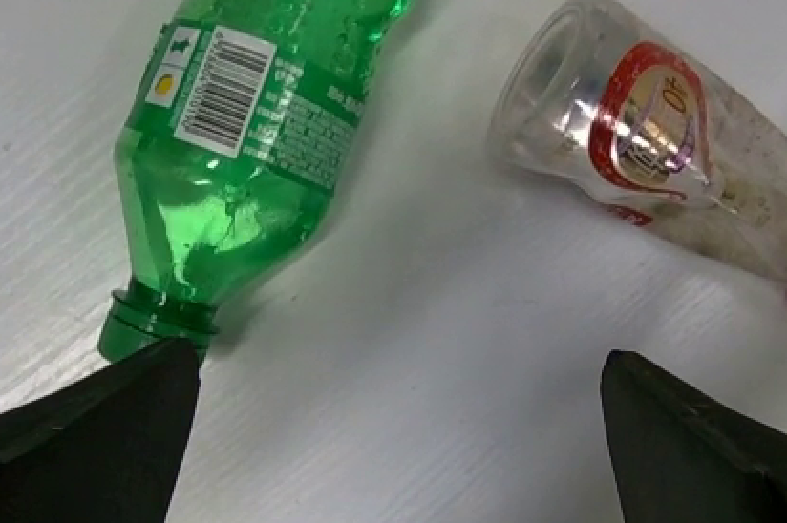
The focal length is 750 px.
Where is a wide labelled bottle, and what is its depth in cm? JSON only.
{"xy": [606, 109], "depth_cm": 20.4}
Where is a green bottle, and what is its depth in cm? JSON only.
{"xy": [232, 144], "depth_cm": 19.0}
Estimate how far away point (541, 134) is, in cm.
21.4
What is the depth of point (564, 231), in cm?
26.6
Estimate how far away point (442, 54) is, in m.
0.259
